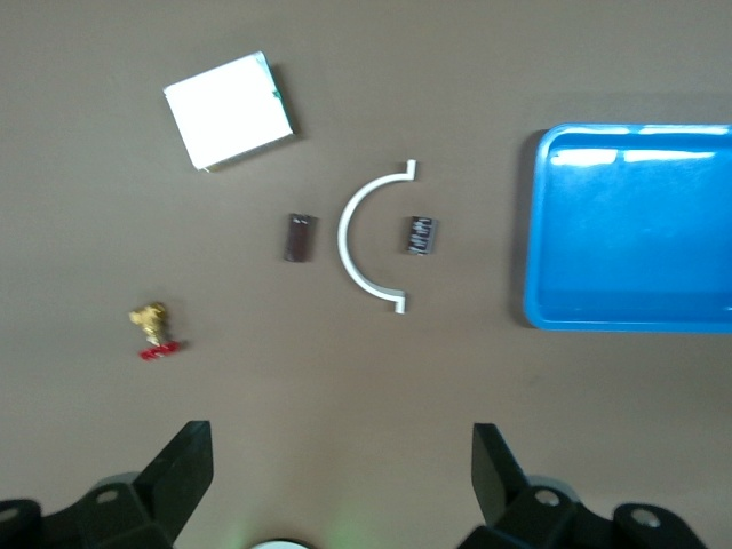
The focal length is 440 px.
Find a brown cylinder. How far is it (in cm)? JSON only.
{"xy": [300, 237], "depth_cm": 57.7}
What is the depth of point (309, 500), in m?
0.68
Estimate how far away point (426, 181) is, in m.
0.58
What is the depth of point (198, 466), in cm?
14.1
